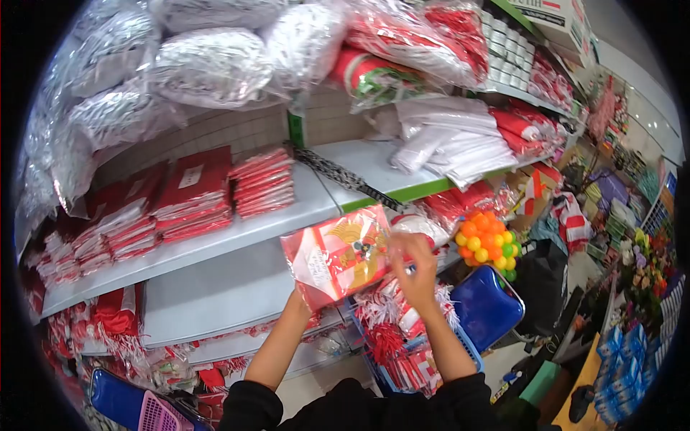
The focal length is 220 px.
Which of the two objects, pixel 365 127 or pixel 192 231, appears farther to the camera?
pixel 365 127

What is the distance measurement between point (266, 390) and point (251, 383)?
0.03m

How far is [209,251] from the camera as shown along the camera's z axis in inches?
16.49

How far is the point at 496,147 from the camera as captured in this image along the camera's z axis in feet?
2.42

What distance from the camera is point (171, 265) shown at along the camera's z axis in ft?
1.29

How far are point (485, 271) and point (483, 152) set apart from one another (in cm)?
50.1

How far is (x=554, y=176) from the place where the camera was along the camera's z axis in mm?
1392

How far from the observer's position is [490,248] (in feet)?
2.52

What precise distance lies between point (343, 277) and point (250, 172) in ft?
0.98

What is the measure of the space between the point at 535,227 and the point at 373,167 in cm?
216.9

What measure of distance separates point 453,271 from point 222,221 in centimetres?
147.0

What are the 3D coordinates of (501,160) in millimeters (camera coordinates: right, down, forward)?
(581, -223, 711)

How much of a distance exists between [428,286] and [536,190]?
4.243 feet

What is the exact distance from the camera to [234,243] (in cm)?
43.5

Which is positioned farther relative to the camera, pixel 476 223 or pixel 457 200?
pixel 457 200

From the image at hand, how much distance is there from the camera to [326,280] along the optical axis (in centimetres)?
37.1

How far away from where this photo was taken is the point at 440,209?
0.89 meters

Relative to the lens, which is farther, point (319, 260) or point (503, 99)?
point (503, 99)

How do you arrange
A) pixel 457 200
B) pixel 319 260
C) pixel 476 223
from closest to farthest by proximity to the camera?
pixel 319 260 < pixel 476 223 < pixel 457 200

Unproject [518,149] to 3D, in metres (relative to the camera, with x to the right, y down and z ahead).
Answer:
(0.734, -0.302, 0.750)

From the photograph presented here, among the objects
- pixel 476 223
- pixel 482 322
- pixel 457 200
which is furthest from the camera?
pixel 482 322

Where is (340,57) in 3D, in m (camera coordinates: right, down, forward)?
(-0.018, -0.211, 0.236)

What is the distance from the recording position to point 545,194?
40.93 inches
